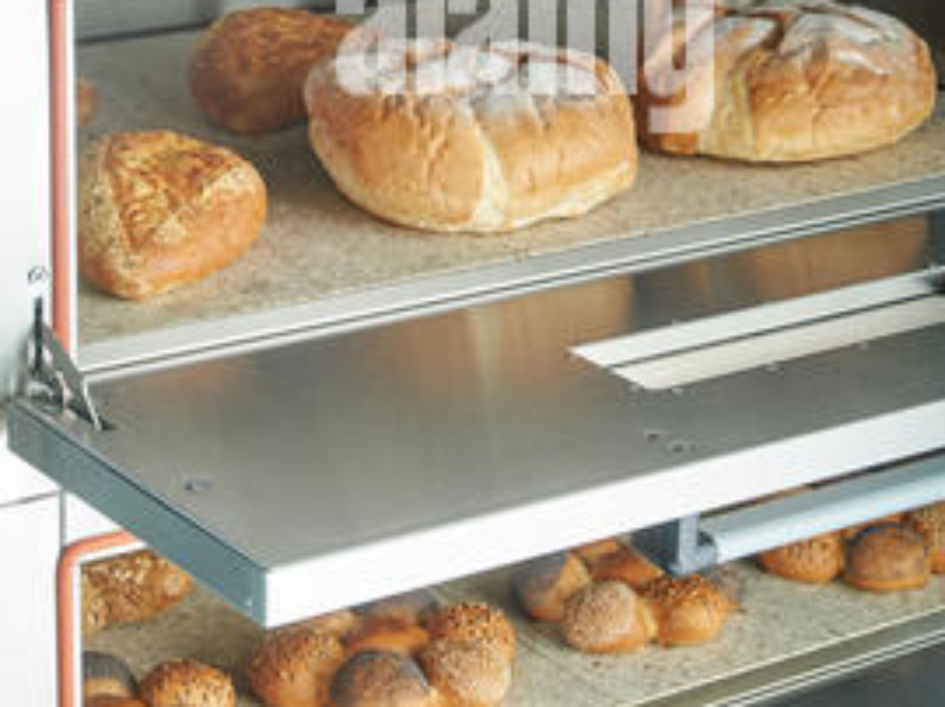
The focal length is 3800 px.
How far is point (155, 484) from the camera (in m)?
2.40
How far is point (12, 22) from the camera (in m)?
2.46
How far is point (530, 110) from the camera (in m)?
2.88
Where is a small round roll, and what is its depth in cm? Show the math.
Location: (379, 694)
Edge pixels: (330, 687), (432, 701)
Span in pixels = √((432 - 330)² + (701 - 687)²) = 103 px
Physical span ≈ 7.7 cm
Distance from the camera = focal length · physical span / span in pixels = 3800 · 7.7 / 103 = 284.1 cm
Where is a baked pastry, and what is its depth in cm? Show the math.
Location: (470, 131)
Edge pixels: (309, 117), (635, 145)
Span in pixels = √((635 - 309)² + (145 - 117)²) = 327 px
Physical span ≈ 24.6 cm
Distance from the camera = focal length · physical span / span in pixels = 3800 · 24.6 / 327 = 285.9 cm
